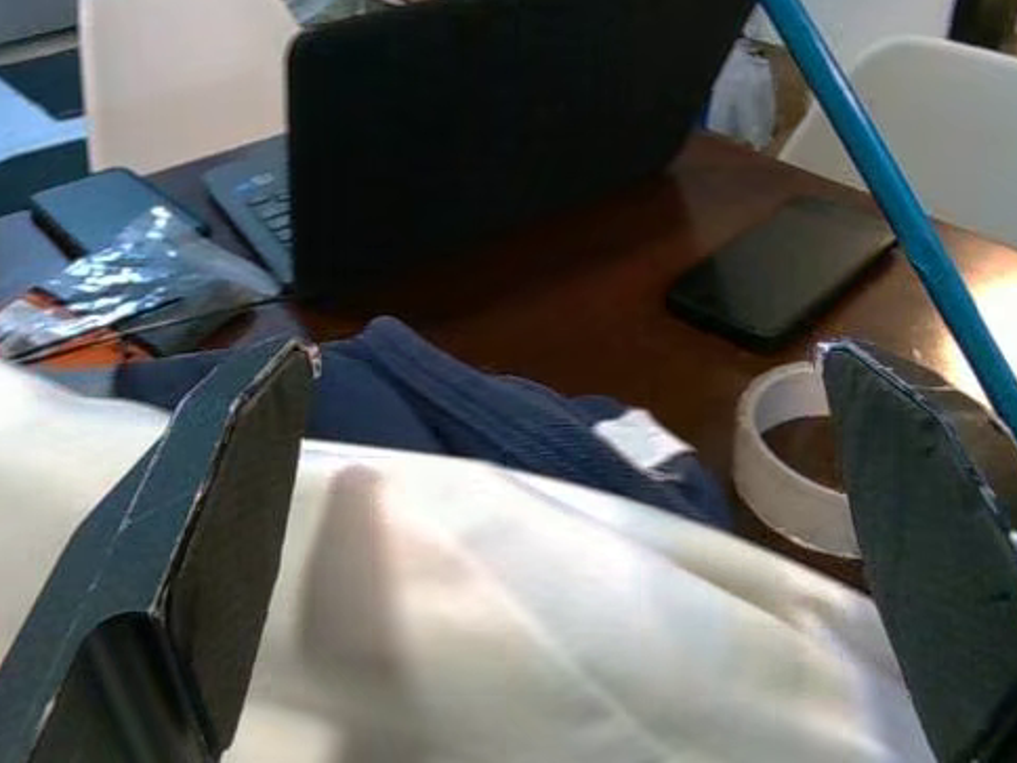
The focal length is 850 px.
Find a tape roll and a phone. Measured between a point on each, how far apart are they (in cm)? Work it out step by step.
Tape roll: at (807, 511), depth ≈ 30.9 cm
Phone: at (82, 215), depth ≈ 54.6 cm
Difference in the image plane ≈ 40.1 cm
Depth difference = 54.6 - 30.9 = 23.7 cm
Straight-line distance = √(difference in the image plane² + depth difference²) = √(40.1² + 23.7²) = 46.6 cm
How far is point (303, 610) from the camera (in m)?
0.11
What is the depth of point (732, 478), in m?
0.35
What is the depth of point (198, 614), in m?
0.07
